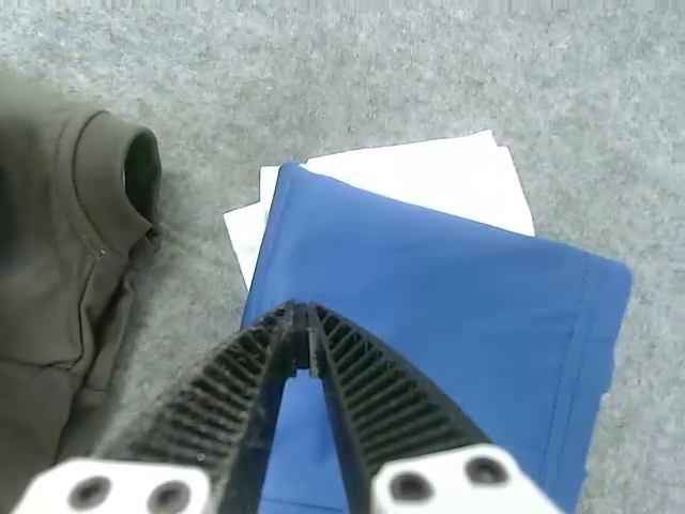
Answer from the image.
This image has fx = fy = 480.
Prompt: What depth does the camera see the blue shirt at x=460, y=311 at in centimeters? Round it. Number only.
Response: 22

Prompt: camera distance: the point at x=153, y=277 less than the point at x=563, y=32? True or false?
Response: True.

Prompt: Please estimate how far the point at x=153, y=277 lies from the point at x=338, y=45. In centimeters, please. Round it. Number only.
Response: 15

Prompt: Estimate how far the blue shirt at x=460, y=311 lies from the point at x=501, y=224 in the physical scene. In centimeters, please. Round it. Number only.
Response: 6

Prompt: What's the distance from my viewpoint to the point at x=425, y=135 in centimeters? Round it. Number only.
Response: 26

